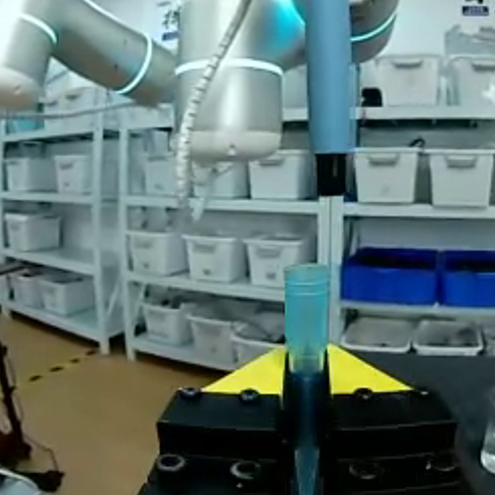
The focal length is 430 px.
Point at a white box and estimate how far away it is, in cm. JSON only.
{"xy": [459, 172], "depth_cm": 163.5}
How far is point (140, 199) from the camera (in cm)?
217.6
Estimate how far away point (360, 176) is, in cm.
178.7
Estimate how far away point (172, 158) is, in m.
2.16
